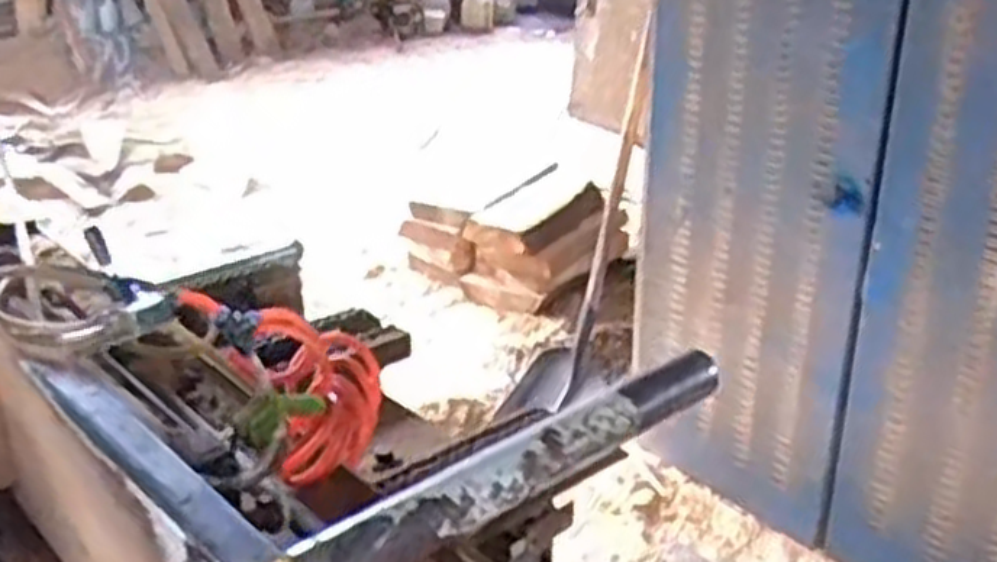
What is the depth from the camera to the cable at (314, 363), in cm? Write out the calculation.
Opposite edges: (187, 289), (304, 485)
Real span across the line of sight ~ 23.9 cm
Span in pixels = sqrt((304 - 187)**2 + (485 - 289)**2) = 228 px
Focal length ~ 1070 px
Depth = focal length * real span / span in pixels = 1070 * 23.9 / 228 = 112.2 cm
